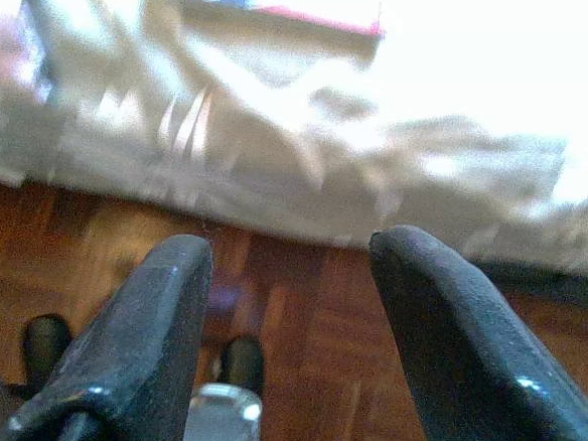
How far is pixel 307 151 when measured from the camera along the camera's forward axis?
0.31 metres

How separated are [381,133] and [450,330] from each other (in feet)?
0.81

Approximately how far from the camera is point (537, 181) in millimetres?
323

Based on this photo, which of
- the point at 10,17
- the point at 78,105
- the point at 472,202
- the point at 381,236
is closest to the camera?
the point at 381,236

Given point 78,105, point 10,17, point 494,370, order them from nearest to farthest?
point 494,370
point 10,17
point 78,105

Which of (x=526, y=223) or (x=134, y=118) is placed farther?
(x=526, y=223)

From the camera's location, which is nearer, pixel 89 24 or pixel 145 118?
pixel 89 24

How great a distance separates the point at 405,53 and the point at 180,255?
10.18 inches

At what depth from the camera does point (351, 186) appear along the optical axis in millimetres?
347

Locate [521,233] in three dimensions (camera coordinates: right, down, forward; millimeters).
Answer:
(212, 12, 382)

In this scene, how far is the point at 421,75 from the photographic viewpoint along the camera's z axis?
0.28 meters

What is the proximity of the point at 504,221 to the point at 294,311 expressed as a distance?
1.396 feet

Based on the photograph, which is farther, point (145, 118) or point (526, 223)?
point (526, 223)

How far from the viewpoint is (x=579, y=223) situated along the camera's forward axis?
358 mm

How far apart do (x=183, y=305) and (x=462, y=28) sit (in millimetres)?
299

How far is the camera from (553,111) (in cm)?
29.9

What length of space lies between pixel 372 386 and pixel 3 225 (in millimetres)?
696

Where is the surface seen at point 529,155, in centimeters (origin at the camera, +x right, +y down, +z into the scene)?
(17.7, -4.9, 30.9)

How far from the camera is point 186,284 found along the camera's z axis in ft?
0.24

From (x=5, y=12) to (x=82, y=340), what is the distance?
0.916 ft

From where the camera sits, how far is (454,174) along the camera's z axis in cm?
32.1

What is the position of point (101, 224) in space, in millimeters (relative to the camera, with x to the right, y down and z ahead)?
(-330, 6, 674)

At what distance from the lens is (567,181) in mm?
323
